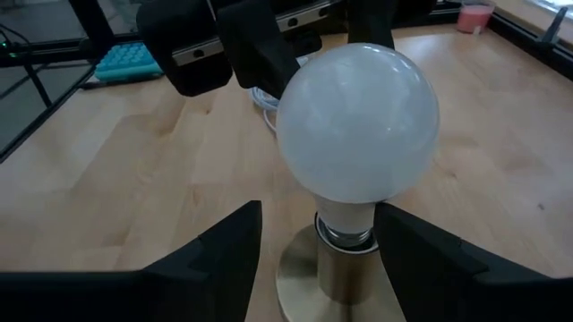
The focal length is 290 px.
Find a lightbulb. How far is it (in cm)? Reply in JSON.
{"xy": [359, 115], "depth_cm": 9.2}
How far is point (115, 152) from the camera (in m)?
0.347
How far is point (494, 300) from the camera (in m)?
0.052
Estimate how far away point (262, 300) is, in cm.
20.2
